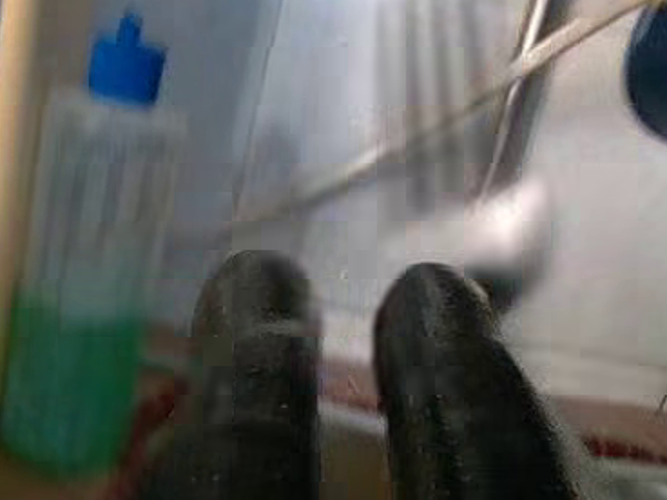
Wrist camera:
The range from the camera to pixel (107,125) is 29 cm.
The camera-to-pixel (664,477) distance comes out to 51 cm.
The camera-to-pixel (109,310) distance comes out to 31 cm.
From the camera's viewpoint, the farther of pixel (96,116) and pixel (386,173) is pixel (386,173).
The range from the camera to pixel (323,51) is 48 cm.
